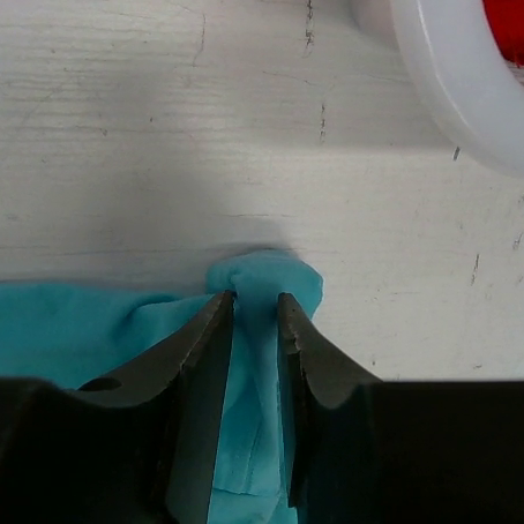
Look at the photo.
jaw tip to the teal cloth at (58, 332) distance: 7 centimetres
